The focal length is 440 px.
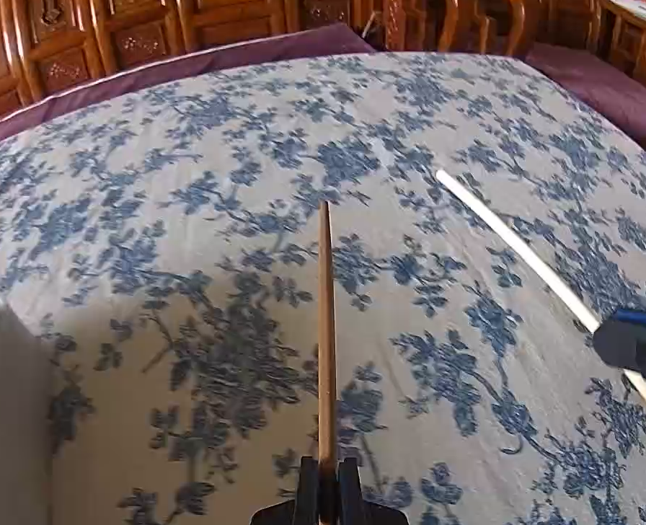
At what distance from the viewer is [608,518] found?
141mm

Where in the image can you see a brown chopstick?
(327, 332)

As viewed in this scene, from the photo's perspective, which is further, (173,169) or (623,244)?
(173,169)

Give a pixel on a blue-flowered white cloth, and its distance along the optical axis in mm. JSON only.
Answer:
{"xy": [222, 158], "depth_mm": 358}

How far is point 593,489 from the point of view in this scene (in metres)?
0.153

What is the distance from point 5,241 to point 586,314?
40.6cm

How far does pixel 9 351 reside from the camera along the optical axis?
0.167 m

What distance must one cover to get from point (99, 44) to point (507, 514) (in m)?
1.266

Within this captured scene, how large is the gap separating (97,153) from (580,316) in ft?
1.394

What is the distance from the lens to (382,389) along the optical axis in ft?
0.644

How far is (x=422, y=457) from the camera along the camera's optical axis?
17.1 cm

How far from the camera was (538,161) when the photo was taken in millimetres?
353

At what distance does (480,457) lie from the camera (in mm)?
169

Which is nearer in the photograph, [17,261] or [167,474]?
[167,474]

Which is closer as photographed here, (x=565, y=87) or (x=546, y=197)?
(x=546, y=197)

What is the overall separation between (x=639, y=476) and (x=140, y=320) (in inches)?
10.86

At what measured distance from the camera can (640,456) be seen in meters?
0.161

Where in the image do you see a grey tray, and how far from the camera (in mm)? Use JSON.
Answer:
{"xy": [16, 447], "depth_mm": 147}

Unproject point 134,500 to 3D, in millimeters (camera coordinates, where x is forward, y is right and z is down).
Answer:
(159, -83, 98)

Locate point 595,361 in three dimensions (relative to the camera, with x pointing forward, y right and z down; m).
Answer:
(0.203, 0.147, 0.046)
